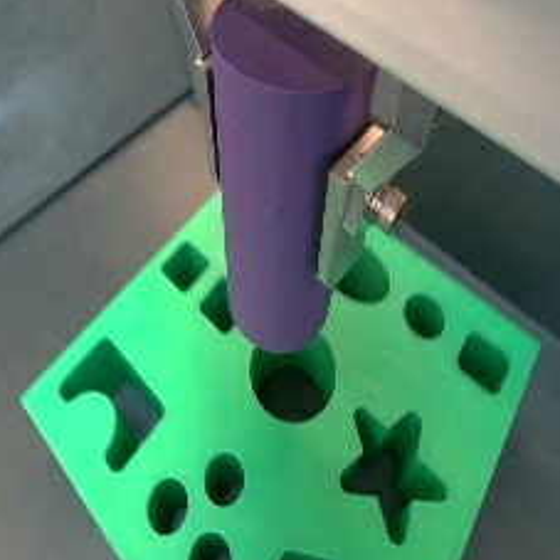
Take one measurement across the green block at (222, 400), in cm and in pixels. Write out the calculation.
True size ≈ 24.9 cm
Edge pixels: (72, 343), (482, 500)
Size in pixels = √((482 − 72)² + (500 − 343)²) = 439 px
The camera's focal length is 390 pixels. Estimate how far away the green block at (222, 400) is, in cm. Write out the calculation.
Distance from the camera = focal length × true size ÷ size in pixels = 390 × 24.9 ÷ 439 = 22.1 cm
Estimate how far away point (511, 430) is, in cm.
26.5
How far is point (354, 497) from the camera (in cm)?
20.2
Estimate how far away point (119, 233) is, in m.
0.355
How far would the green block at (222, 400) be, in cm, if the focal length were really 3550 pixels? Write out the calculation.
Distance from the camera = focal length × true size ÷ size in pixels = 3550 × 24.9 ÷ 439 = 201.4 cm
